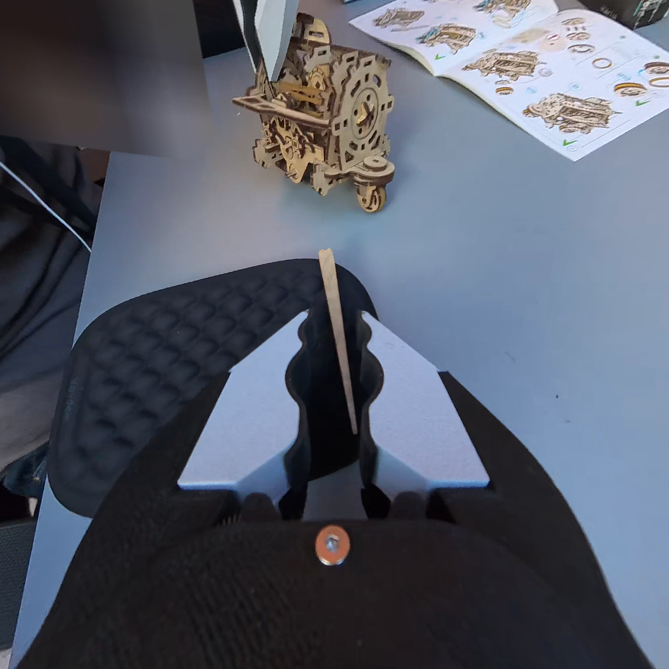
Q: the depth at the slim wooden stick at (335, 329)?
(1) 15.1 cm (2) 4.5 cm (3) 2.4 cm (4) 8.2 cm
A: (1)
Q: In this picture, how far from the camera is the wooden model at (321, 108)?
(1) 16.9 cm (2) 27.3 cm
A: (1)
Q: depth of the grey tabletop at (519, 272)
(1) 10.5 cm (2) 17.4 cm
A: (2)
Q: When you look at this photo, can you tell me which of the two, the point at (345, 8) or the open instruction booklet at (538, 62), is positioned farther away from the camera that took it?
(1) the open instruction booklet at (538, 62) (2) the point at (345, 8)
A: (2)
Q: Work out how far the point at (11, 496) is from the camera's viewpoint.
(1) 65.8 cm (2) 42.9 cm (3) 101.0 cm (4) 154.9 cm
A: (2)
Q: The point at (282, 210) closer than 50 cm to the lens?
(1) Yes (2) No
A: (1)
